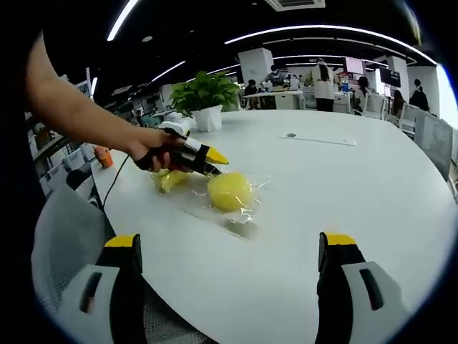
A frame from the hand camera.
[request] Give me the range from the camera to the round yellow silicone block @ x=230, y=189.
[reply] 259 millimetres
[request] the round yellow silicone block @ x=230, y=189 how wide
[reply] 74 millimetres
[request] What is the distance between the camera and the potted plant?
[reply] 652 millimetres
